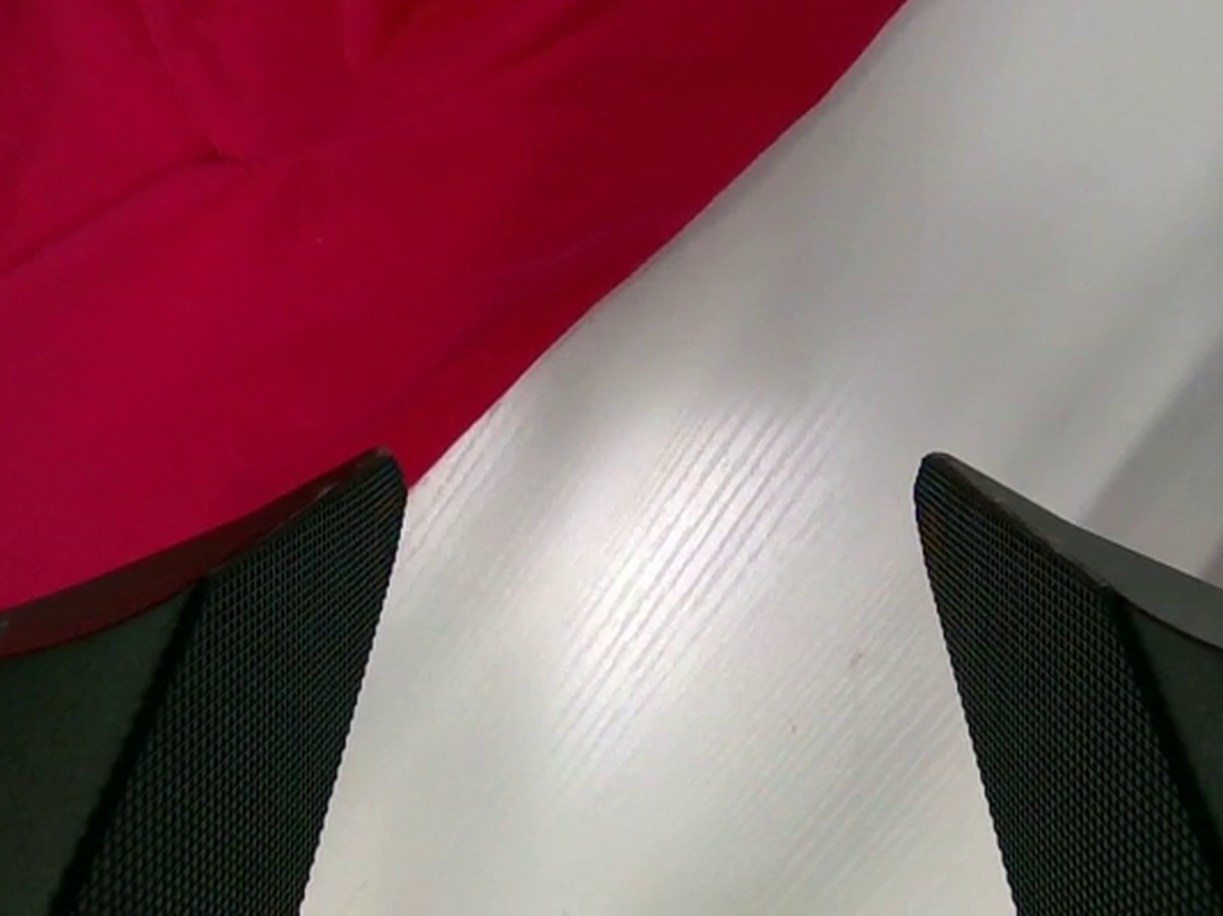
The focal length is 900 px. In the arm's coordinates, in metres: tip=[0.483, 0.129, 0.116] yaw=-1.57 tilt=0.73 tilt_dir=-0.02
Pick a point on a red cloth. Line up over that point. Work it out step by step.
Red cloth: at (317, 104)
Spot straight below the gripper: (652, 380)
Gap right in the image ≈ -0.083 m
Gap up in the image ≈ 0.070 m
Image right, in the arm's axes = (cos(yaw), sin(yaw)) = (cos(-1.57), sin(-1.57)) = (0.001, -1.000)
Image up, in the arm's axes = (-sin(yaw), cos(yaw)) = (1.000, 0.001)
Move = gap right * image right + gap up * image up = -0.083 * (0.001, -1.000) + 0.070 * (1.000, 0.001) = (0.070, 0.083) m
Target = tip + move = (0.483, 0.129) + (0.070, 0.083) = (0.553, 0.212) m
Length of the move = sqrt(0.070^2 + 0.083^2) = 0.109 m
Already lined up (within 0.02 m)? 0.109 >= 0.02, so no
